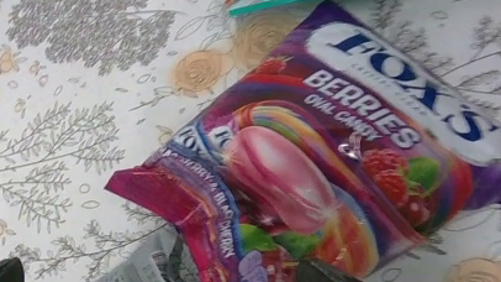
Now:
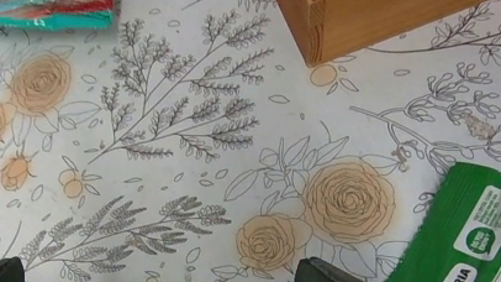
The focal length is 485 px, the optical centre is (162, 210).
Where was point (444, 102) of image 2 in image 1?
out of view
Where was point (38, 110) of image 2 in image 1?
hidden
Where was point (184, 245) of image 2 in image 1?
hidden
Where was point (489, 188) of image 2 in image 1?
out of view
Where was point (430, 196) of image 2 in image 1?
out of view
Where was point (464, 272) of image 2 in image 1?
out of view
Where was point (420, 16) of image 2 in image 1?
out of view
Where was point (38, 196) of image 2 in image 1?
hidden
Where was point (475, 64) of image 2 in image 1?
out of view
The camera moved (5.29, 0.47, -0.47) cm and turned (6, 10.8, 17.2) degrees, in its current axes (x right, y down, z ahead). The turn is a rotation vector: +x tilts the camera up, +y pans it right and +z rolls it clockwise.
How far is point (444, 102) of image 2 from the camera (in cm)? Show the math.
Same point in image 1: out of view, so can't triangulate
Depth by eye: about 21.9 cm
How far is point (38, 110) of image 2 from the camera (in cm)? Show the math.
Same point in image 1: hidden, so can't triangulate
Depth by eye: about 27.8 cm
